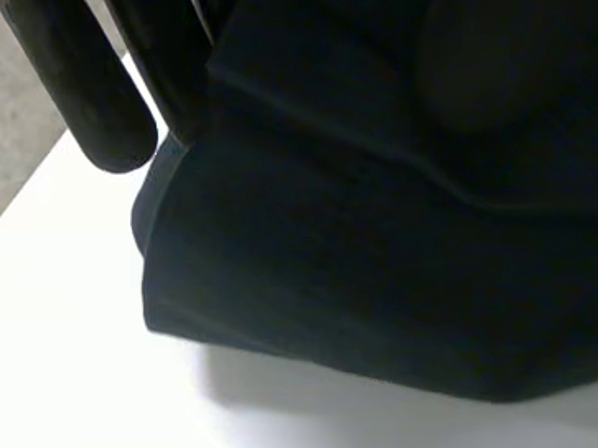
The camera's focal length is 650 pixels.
The spot at column 12, row 198: less than 900 millimetres from camera? Reply YES or NO.
Answer: YES
How far is the spot at column 22, row 127 from me, looking through this camera? I need it in millimetres.
Answer: 492
Tell me the distance from the camera to the spot at column 17, row 129. I need it in millimetres.
Answer: 491
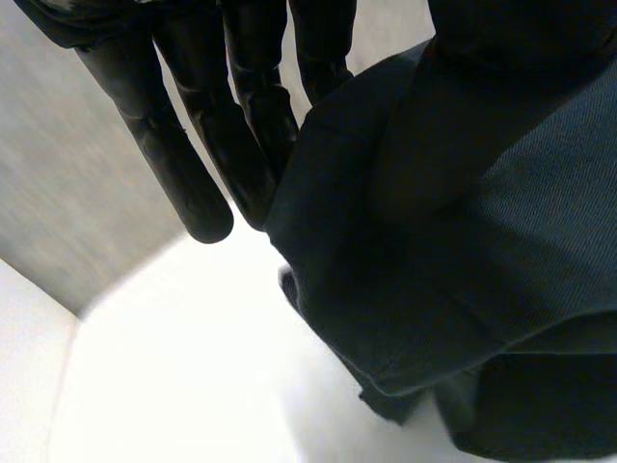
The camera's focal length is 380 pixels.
The spot at column 140, row 192: less than 300 millimetres from camera? Reply YES or NO.
Answer: NO
How far is the spot at column 308, row 341 from me, looking through this camera? I need it in millimetres.
Answer: 380
Tell me the distance from the camera to the spot at column 56, row 117. I need it in millimetres.
Answer: 631
